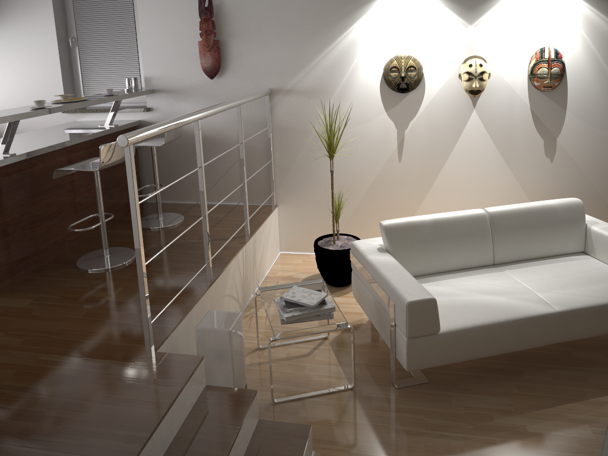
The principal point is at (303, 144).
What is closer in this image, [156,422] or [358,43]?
[156,422]

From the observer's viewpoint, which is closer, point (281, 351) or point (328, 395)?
point (328, 395)

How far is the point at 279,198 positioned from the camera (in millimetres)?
4658

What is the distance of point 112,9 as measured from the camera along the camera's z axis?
4794mm

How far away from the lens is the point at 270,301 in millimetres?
3018

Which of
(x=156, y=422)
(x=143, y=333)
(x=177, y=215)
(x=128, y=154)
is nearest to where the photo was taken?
(x=156, y=422)

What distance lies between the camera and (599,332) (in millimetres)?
2893

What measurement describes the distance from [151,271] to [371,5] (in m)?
2.60

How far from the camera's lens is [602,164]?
4046 mm

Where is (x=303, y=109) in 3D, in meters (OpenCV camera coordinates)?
(0.00, -0.30, 4.45)

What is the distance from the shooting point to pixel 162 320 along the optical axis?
275 cm

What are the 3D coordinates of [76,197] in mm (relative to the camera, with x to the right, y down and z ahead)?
(-1712, 395, 3908)

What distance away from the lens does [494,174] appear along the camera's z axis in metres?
4.23

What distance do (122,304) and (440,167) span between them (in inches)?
105

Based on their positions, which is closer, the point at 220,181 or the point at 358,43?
the point at 358,43

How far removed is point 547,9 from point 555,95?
661 millimetres

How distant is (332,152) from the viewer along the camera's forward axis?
153 inches

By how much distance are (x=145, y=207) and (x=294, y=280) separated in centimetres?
158

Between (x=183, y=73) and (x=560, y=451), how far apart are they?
3765 mm

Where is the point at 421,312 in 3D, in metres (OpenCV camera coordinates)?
(0.59, 0.84, 2.60)

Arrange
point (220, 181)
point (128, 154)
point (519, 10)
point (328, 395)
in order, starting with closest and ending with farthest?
point (128, 154) < point (328, 395) < point (519, 10) < point (220, 181)

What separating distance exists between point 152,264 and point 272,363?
3.44 feet

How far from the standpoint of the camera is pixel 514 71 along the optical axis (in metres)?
4.05
